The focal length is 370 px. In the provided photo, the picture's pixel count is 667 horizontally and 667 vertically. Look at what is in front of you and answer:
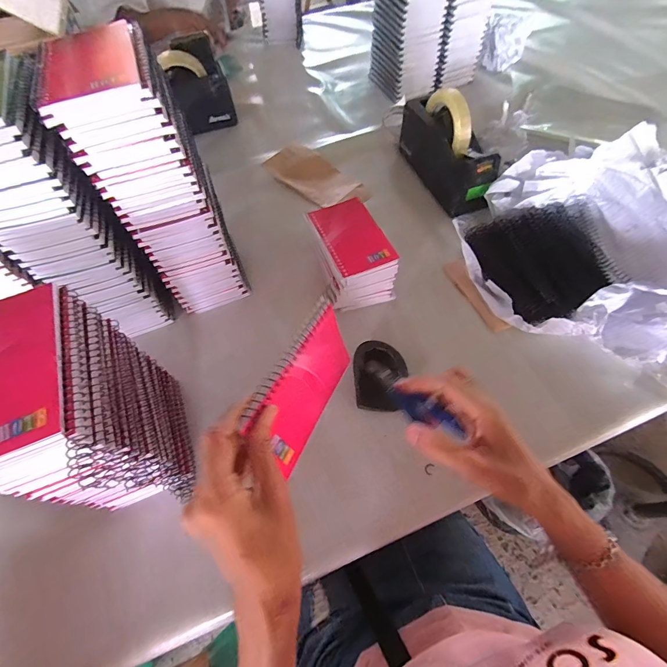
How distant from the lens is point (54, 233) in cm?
36.2

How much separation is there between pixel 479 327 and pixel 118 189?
44.6cm

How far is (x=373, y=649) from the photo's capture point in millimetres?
380

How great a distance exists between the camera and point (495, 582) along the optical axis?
48.3 centimetres

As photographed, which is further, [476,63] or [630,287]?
[476,63]

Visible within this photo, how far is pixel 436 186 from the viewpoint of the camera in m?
0.609

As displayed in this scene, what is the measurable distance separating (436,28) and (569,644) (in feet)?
2.835

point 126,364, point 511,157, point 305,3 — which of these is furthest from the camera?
point 305,3

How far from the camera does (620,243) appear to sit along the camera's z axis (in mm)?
496

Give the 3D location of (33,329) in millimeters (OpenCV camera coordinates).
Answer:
(-234, -3, 287)

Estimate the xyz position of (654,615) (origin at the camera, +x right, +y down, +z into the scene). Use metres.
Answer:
(0.258, 0.226, 0.295)

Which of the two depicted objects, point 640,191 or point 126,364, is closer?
point 126,364

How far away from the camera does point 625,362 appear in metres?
0.425

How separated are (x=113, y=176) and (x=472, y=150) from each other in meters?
0.489

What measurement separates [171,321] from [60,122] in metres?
0.261

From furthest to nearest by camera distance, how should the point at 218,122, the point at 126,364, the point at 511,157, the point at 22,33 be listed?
1. the point at 22,33
2. the point at 218,122
3. the point at 511,157
4. the point at 126,364

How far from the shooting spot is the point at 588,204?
0.524m

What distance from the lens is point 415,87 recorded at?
2.414 feet

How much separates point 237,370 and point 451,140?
46.7 cm

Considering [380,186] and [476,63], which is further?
[476,63]

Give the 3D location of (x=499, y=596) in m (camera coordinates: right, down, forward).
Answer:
(0.212, 0.336, 0.469)

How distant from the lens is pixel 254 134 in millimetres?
700

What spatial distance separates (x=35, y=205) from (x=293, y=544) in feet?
1.216
